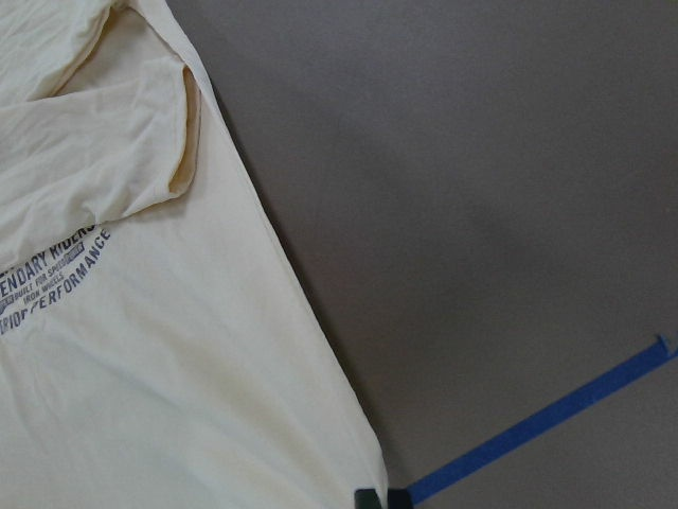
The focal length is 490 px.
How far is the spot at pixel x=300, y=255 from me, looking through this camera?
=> Roughly 29 centimetres.
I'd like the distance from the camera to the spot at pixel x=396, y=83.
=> Roughly 29 centimetres.
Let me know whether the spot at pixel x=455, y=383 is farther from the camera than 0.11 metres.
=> Yep.
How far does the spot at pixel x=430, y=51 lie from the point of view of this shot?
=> Roughly 28 centimetres.
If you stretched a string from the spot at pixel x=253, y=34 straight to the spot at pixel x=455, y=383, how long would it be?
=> Roughly 25 centimetres.
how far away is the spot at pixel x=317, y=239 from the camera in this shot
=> Roughly 29 centimetres.
